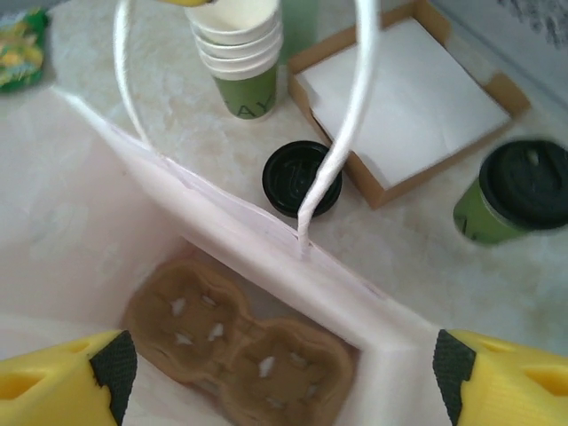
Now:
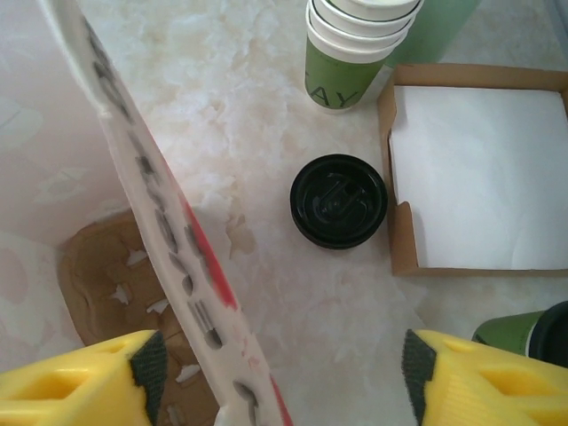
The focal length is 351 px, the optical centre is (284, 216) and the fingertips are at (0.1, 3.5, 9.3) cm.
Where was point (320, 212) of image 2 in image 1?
[296, 194]
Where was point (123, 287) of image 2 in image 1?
[181, 332]
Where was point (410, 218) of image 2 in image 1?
[360, 161]
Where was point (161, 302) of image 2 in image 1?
[216, 327]
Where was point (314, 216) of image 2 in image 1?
[294, 198]
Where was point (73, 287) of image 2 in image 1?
[147, 347]
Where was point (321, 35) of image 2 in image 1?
[223, 68]
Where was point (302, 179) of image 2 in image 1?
[267, 180]
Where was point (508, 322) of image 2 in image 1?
[468, 192]
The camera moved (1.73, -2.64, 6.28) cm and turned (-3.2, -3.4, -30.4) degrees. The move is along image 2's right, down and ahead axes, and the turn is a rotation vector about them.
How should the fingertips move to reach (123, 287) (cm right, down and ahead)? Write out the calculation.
Match in image 1: (181, 332)
Lens distortion: small
Without the rotation = (181, 332) rotated by (3.2, 3.4, 30.4) degrees = (166, 249)
Disparity in x = 166 - 123 = 43 px
Pixels from centre = 166 - 284 = -118 px
Depth = (focal length * move right - pixels from centre * move ahead) / disparity = (351 * 1.73 - (-118) * 6.28) / 43 = (607.23 - (-741.04)) / 43 = 1348.27 / 43 = 31.4 cm
Right of the camera = (x - centre x) * depth / focal length = (123 - 284) * 31.4 / 351 = -14.4 cm
Down from the camera = (y - centre y) * depth / focal length = (287 - 216) * 31.4 / 351 = 6.4 cm
From the fingertips = (right, down, depth) - fingertips = (-14.4, 6.4, 31.4) - (0.1, 3.5, 9.3) = (-14.5, 2.9, 22.1) cm
If I closed now, would that point be between the fingertips? no
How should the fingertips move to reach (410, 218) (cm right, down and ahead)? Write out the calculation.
Match in image 1: (360, 161)
Lens distortion: small
Without the rotation = (360, 161) rotated by (3.2, 3.4, 30.4) degrees = (405, 193)
Disparity in y = 193 - 218 = -25 px
Pixels from centre = 193 - 216 = -23 px
Depth = (focal length * move down - pixels from centre * move ahead) / disparity = (351 * (-2.64) - (-23) * 6.28) / (-25) = (-926.64 - (-144.44)) / (-25) = -782.2 / (-25) = 31.3 cm
Right of the camera = (x - centre x) * depth / focal length = (410 - 284) * 31.3 / 351 = 11.2 cm
Down from the camera = (y - centre y) * depth / focal length = (218 - 216) * 31.3 / 351 = 0.2 cm
From the fingertips = (right, down, depth) - fingertips = (11.2, 0.2, 31.3) - (0.1, 3.5, 9.3) = (11.1, -3.3, 22.0) cm
If I closed now, would that point be between the fingertips? no
